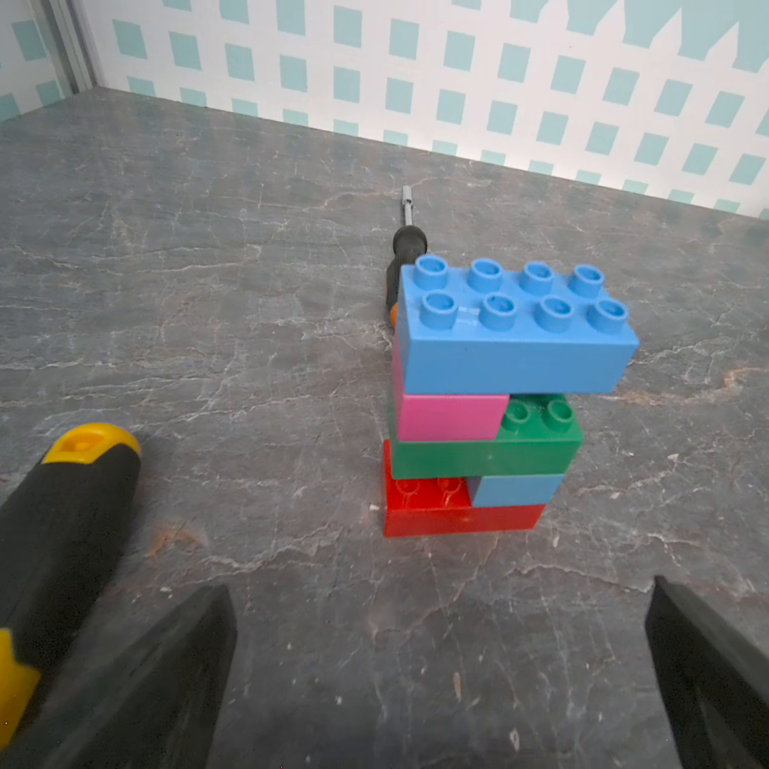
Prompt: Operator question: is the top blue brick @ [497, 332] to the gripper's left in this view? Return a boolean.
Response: False

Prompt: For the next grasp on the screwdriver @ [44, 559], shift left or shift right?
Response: left

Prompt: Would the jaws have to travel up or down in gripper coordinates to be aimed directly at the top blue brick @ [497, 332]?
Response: up

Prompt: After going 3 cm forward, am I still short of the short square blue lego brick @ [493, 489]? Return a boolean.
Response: True

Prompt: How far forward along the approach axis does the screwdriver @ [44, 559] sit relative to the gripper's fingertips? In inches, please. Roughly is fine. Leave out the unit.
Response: 1

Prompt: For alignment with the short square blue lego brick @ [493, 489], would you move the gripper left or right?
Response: right

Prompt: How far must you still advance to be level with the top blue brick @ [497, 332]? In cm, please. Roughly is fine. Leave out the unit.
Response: 4

